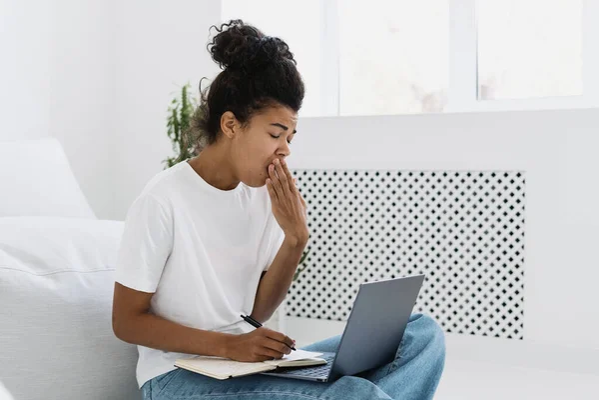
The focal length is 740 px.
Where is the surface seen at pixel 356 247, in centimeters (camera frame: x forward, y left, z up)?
(292, -23, -19)

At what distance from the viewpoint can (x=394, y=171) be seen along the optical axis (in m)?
2.84

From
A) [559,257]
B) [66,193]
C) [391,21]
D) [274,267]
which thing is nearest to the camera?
[274,267]

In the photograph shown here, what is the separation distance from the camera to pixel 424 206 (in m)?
2.79

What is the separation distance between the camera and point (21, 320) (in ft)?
4.18

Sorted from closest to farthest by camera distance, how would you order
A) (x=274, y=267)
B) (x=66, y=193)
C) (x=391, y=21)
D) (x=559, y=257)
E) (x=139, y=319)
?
1. (x=139, y=319)
2. (x=274, y=267)
3. (x=66, y=193)
4. (x=559, y=257)
5. (x=391, y=21)

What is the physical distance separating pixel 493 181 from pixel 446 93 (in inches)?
23.7

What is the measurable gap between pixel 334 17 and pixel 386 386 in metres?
2.34

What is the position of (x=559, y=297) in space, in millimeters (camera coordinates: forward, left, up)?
(2596, -914, -342)

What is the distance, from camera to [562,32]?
2926 mm

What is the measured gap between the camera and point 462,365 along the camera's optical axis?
271cm

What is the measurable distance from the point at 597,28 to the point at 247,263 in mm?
1988

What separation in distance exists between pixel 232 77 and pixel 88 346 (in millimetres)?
572

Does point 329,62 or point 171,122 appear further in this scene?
point 329,62

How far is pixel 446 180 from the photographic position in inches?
108

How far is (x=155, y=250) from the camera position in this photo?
1.32m

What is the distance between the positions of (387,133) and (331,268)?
1.92 feet

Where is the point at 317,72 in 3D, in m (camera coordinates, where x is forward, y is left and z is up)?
(3.36, -0.08, 0.58)

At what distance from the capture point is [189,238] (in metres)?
1.38

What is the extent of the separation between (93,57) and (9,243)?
1947 mm

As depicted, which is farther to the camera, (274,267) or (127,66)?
(127,66)

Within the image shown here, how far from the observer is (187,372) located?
51.4 inches

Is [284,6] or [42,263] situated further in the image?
[284,6]
